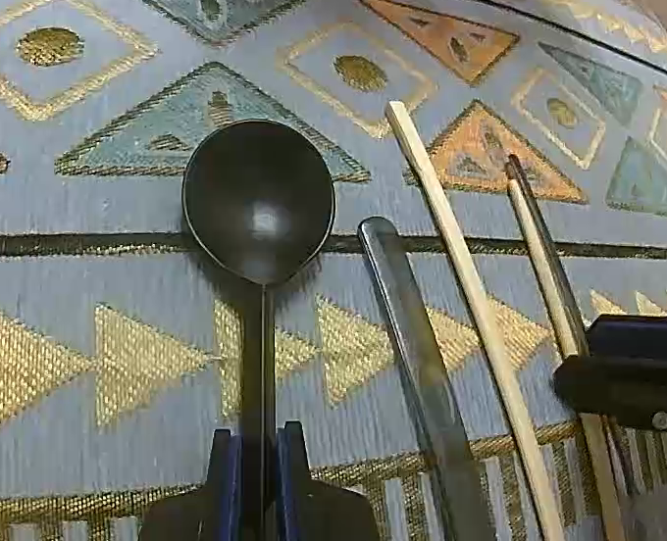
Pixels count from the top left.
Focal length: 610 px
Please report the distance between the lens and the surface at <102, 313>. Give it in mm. 128 mm
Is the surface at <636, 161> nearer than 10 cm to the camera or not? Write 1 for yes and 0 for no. 0
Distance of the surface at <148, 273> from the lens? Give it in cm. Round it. 14 cm
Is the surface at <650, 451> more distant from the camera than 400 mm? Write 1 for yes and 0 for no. 0
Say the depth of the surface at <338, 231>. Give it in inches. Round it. 7 in
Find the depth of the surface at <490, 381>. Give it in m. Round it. 0.17 m
